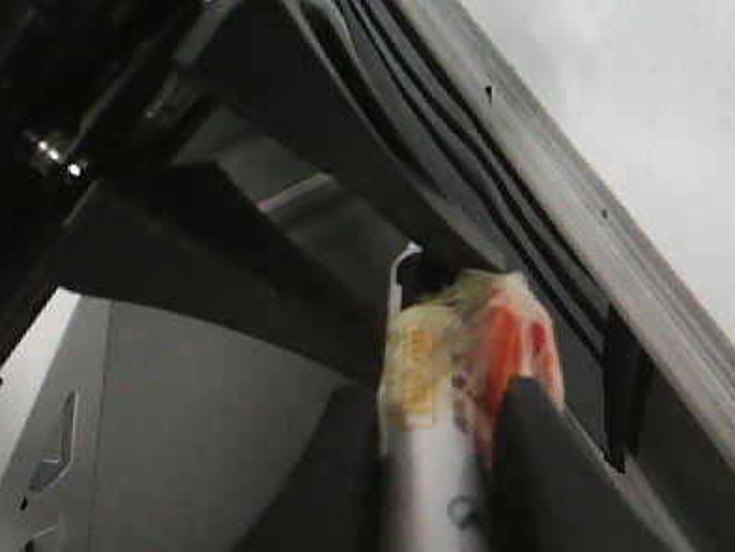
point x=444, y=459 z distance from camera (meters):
0.11
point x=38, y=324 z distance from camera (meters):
0.43
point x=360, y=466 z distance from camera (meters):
0.09
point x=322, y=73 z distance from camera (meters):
0.16
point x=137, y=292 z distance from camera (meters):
0.17
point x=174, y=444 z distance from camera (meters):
1.26
